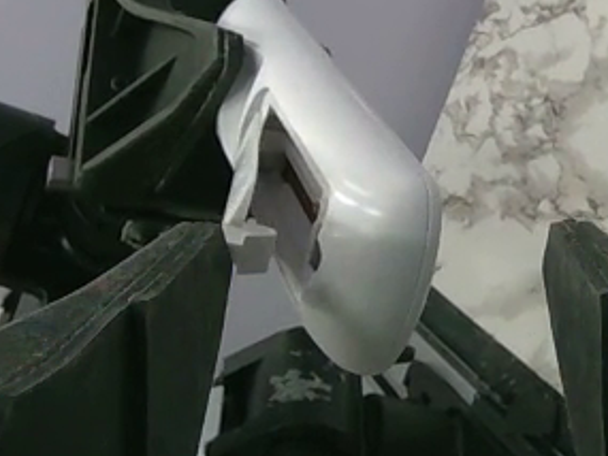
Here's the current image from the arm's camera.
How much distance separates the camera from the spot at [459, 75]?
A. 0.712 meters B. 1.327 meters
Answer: A
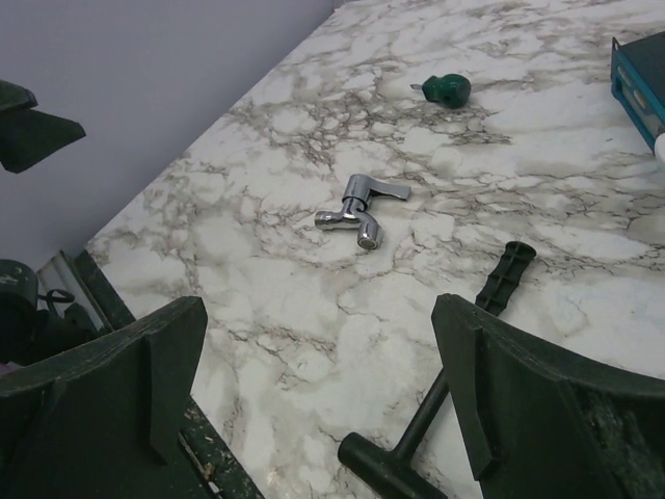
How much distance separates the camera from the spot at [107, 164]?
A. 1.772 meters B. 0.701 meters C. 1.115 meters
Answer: B
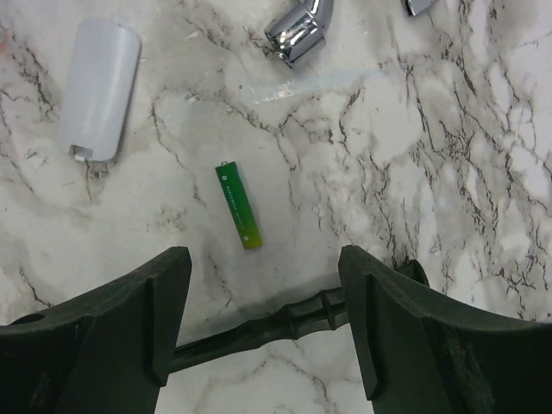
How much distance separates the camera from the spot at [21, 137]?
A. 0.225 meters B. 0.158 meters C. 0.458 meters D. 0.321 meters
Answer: B
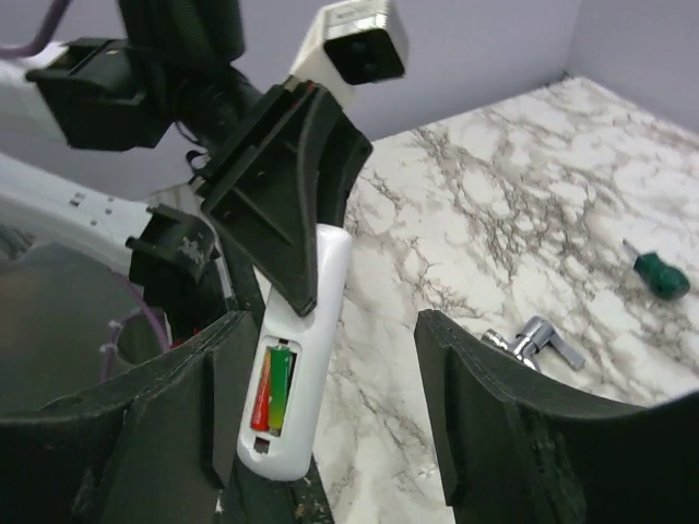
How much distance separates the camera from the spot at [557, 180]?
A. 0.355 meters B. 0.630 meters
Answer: B
